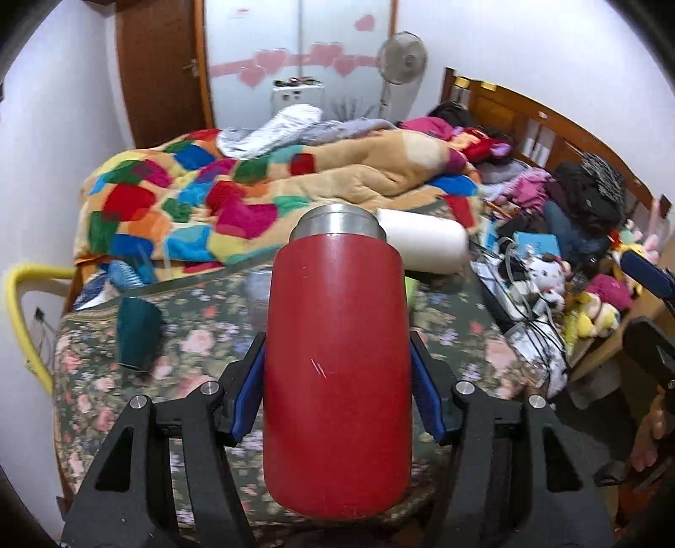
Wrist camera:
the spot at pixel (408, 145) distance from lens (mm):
674
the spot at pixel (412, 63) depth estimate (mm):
1320
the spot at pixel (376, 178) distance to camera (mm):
680
